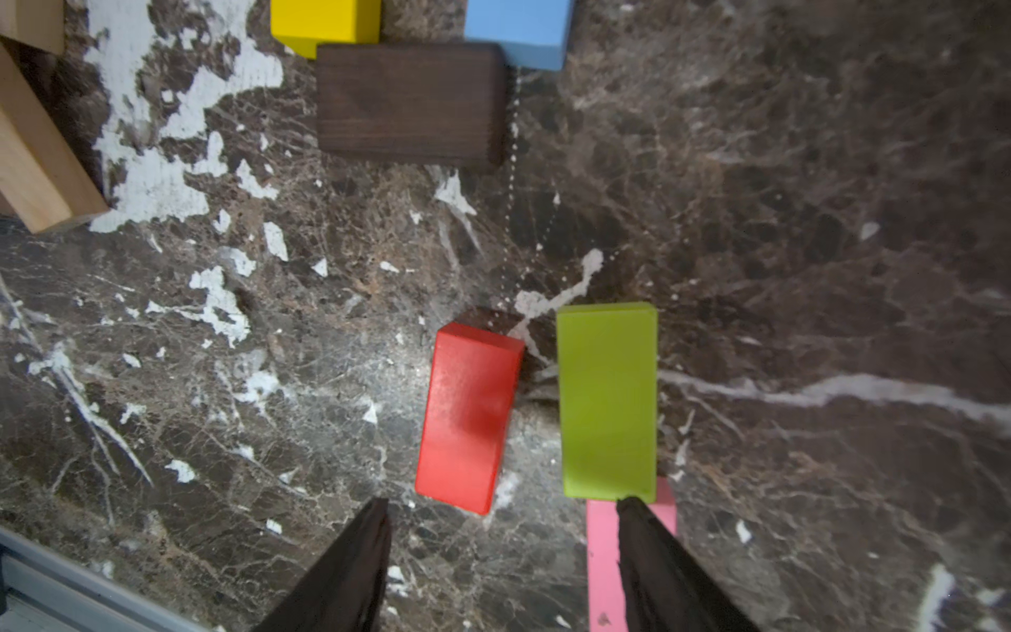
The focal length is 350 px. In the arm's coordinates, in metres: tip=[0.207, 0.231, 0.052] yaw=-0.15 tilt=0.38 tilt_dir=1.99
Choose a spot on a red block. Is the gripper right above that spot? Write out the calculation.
Red block: pixel (467, 416)
Where the gripper would land: (527, 441)
Gap right in the picture ≈ -0.018 m
Gap up in the picture ≈ 0.014 m
Picture right, in the arm's axes = (cos(yaw), sin(yaw)) = (cos(-0.15), sin(-0.15)) = (0.989, -0.149)
Picture up, in the arm's axes = (-sin(yaw), cos(yaw)) = (0.149, 0.989)
Move = gap right × picture right + gap up × picture up = -0.018 × (0.989, -0.149) + 0.014 × (0.149, 0.989) = (-0.016, 0.017) m
Target = tip + move = (0.207, 0.231) + (-0.016, 0.017) = (0.191, 0.248) m
Distance to move = √((-0.016)² + 0.017²) = 0.023 m
Lined up (within 0.02 m)? 0.023 ≥ 0.02, so no
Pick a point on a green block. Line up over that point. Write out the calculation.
Green block: pixel (607, 400)
Where the gripper would land: (527, 441)
Gap right in the picture ≈ 0.027 m
Gap up in the picture ≈ 0.023 m
Picture right, in the arm's axes = (cos(yaw), sin(yaw)) = (cos(-0.15), sin(-0.15)) = (0.989, -0.149)
Picture up, in the arm's axes = (-sin(yaw), cos(yaw)) = (0.149, 0.989)
Move = gap right × picture right + gap up × picture up = 0.027 × (0.989, -0.149) + 0.023 × (0.149, 0.989) = (0.030, 0.019) m
Target = tip + move = (0.207, 0.231) + (0.030, 0.019) = (0.237, 0.250) m
Distance to move = √(0.030² + 0.019²) = 0.036 m
Lined up before the move (within 0.02 m)? 0.036 ≥ 0.02, so no
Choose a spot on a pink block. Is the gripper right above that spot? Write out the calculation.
Pink block: pixel (602, 564)
Where the gripper would land: (527, 441)
Gap right in the picture ≈ 0.028 m
Gap up in the picture ≈ -0.034 m
Picture right, in the arm's axes = (cos(yaw), sin(yaw)) = (cos(-0.15), sin(-0.15)) = (0.989, -0.149)
Picture up, in the arm's axes = (-sin(yaw), cos(yaw)) = (0.149, 0.989)
Move = gap right × picture right + gap up × picture up = 0.028 × (0.989, -0.149) + (-0.034) × (0.149, 0.989) = (0.023, -0.038) m
Target = tip + move = (0.207, 0.231) + (0.023, -0.038) = (0.230, 0.193) m
Distance to move = √(0.023² + (-0.038)²) = 0.044 m
Lined up (within 0.02 m)? 0.044 ≥ 0.02, so no
